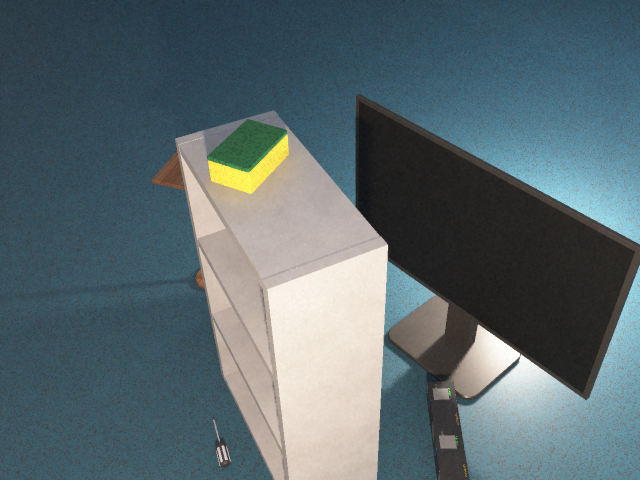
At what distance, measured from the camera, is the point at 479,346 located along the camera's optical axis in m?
1.384

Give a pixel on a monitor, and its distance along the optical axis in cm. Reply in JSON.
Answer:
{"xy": [488, 260], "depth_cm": 119.1}

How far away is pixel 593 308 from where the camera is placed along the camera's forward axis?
1.060 meters

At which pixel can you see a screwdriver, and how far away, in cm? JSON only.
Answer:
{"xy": [222, 451], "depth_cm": 122.2}

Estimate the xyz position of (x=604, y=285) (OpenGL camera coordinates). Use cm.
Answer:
(40.7, -6.5, -102.3)

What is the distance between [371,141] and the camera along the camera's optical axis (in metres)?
1.281

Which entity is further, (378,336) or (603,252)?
(603,252)

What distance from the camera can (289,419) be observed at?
3.130 ft

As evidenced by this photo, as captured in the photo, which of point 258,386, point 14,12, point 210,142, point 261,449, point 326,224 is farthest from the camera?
point 14,12

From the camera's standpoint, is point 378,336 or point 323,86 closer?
point 378,336

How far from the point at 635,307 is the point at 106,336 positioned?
42.40 inches

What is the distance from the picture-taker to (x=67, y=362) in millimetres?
1397

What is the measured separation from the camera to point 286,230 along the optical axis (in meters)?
0.850

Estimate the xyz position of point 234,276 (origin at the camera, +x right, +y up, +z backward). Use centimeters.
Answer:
(-12.5, -5.3, -104.2)

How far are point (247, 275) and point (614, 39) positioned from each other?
1788mm

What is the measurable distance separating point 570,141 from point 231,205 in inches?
50.78

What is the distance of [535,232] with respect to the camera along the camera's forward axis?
107.7cm

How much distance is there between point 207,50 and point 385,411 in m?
1.475

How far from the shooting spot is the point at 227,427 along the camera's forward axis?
127.8 cm
